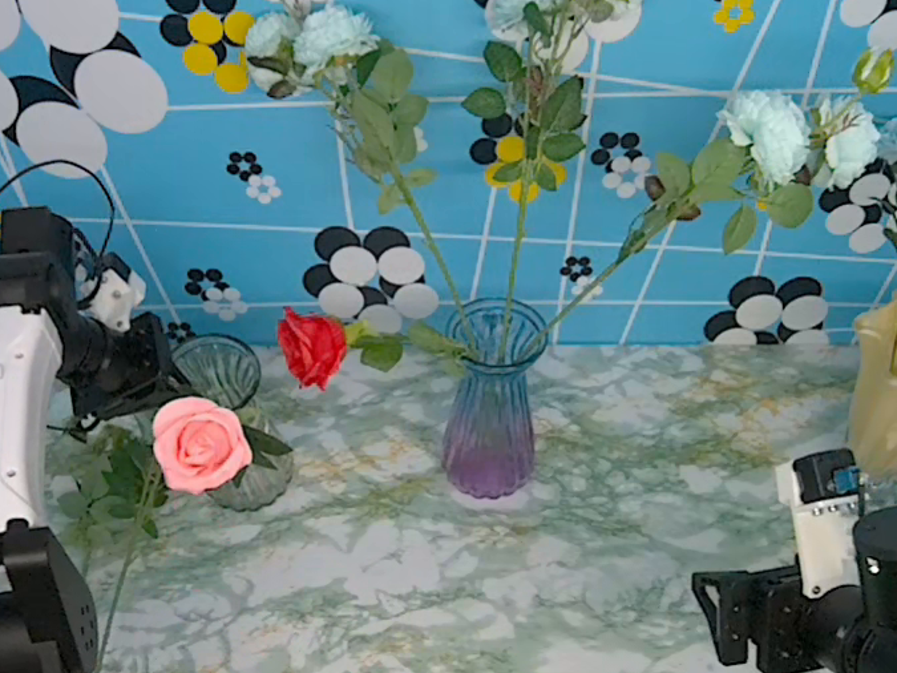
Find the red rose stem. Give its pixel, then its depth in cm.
(387, 350), 88.4 cm
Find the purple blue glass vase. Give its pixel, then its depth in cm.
(492, 427), 107.7 cm
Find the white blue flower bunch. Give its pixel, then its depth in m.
(771, 153), 0.752 m
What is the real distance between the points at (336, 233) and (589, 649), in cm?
54.4
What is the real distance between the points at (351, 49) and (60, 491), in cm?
57.8
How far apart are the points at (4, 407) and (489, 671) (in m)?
0.53
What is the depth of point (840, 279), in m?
1.18
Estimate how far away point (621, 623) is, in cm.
99.8
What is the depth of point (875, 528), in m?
0.56
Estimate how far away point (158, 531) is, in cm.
106.8
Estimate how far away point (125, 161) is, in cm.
105.4
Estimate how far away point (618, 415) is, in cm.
118.2
